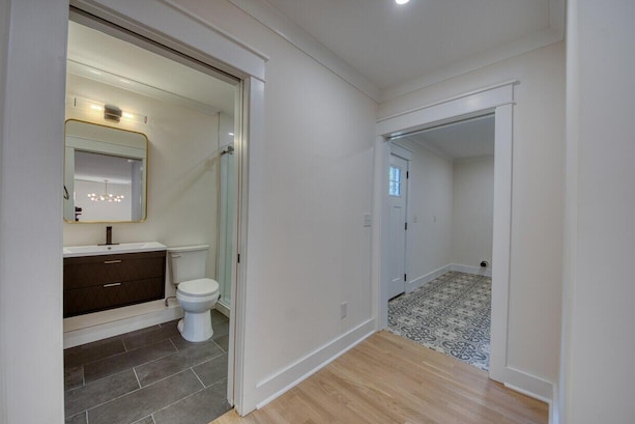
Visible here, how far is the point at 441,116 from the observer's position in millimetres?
2121

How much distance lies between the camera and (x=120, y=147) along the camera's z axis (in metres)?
2.41

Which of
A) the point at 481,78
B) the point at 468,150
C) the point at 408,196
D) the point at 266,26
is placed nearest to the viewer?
the point at 266,26

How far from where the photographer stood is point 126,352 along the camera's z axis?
6.67 feet

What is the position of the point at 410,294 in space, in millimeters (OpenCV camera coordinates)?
(1397, 1249, 3733)

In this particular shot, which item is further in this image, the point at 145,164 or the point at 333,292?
the point at 145,164

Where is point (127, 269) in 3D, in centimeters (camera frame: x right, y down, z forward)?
(-176, 53, 223)

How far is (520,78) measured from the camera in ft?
5.90

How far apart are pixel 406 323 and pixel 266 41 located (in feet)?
9.56

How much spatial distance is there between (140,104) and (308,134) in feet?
6.41

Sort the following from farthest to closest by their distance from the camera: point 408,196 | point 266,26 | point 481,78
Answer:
point 408,196 > point 481,78 > point 266,26

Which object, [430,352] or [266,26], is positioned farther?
[430,352]

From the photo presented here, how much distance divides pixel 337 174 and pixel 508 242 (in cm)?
135

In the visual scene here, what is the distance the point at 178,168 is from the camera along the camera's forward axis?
274 cm

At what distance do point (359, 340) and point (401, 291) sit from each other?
1.61 m

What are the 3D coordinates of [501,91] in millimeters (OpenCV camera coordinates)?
(1353, -885, 1845)

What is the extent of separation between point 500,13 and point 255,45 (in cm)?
154

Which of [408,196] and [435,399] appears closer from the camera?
[435,399]

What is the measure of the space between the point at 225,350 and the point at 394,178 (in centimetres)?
293

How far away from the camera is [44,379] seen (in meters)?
0.85

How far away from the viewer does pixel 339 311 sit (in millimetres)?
2131

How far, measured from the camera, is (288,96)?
1669 mm

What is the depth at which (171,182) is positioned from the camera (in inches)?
106
